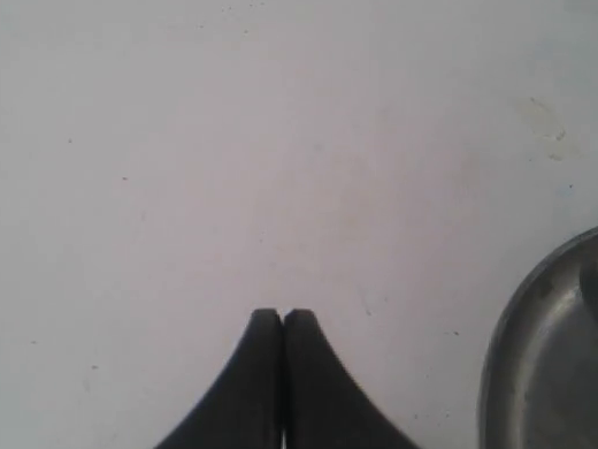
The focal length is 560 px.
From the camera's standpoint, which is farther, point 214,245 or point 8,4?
point 8,4

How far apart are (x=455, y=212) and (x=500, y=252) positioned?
0.103ft

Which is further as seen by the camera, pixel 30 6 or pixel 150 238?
pixel 30 6

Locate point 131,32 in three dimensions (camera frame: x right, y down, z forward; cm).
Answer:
(-11.2, -12.9, 37.3)

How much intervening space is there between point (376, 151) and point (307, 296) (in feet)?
0.339

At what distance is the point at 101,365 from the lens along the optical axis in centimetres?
25.8

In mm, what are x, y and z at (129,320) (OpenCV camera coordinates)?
(-81, 46, 269)

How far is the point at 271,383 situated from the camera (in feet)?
0.286

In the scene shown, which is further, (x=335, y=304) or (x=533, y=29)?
(x=533, y=29)

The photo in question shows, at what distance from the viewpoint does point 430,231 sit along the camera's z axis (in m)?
0.310

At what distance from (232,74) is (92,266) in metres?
0.154

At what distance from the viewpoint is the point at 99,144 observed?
12.66 inches

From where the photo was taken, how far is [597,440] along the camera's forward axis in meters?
0.260

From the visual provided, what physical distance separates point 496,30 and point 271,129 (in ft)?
0.597

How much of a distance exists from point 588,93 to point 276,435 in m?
0.367

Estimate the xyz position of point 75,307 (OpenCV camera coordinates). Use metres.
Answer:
(-0.107, 0.040, 0.270)

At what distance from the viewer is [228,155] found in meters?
0.325

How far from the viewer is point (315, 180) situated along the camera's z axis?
0.322m

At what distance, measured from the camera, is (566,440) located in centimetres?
25.7

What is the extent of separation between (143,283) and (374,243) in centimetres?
12.1

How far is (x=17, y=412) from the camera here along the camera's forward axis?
24.4 centimetres
